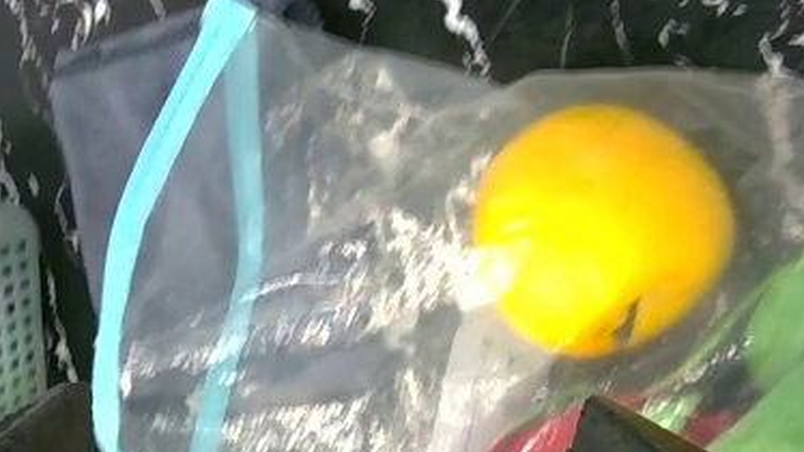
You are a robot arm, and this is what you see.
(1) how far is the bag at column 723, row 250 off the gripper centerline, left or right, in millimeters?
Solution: Right 118 mm.
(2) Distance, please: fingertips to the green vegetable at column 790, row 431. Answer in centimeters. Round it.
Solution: 14 cm.
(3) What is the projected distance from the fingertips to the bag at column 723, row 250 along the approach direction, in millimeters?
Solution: 90 mm.
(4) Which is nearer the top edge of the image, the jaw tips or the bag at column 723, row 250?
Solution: The bag at column 723, row 250.
